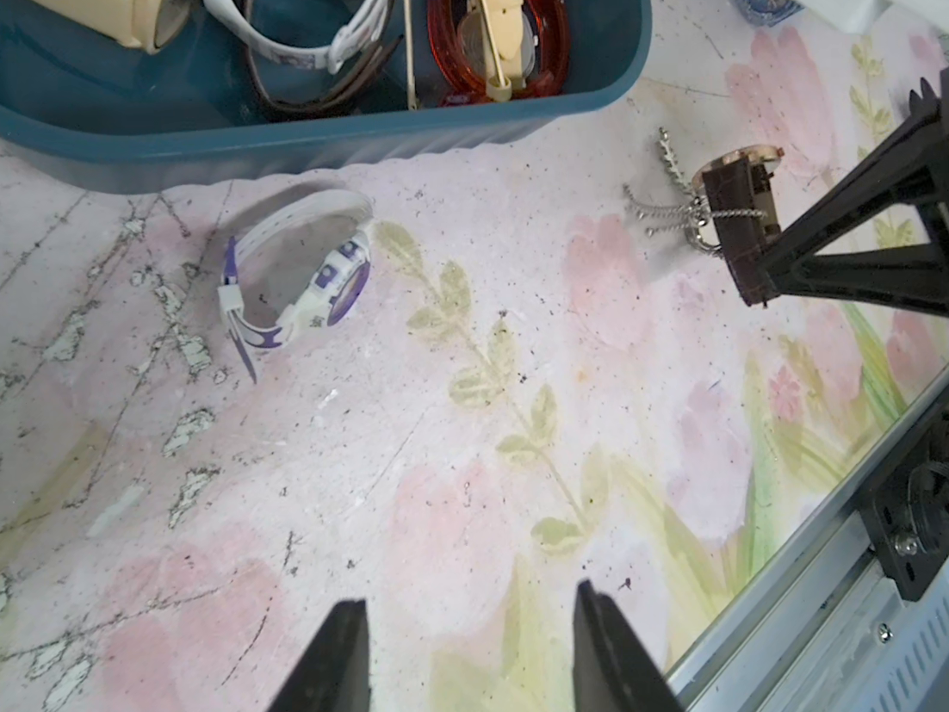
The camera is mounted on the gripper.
Distance from the end of the fingers to the dark teal storage box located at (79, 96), please. Tell me briefly.
20.0 cm.
How far past the fingertips, in the pointing direction, is the purple-and-white watch? Tell me briefly.
11.5 cm from the fingertips.
Check: the purple-and-white watch lies to the left of the end effector?
yes
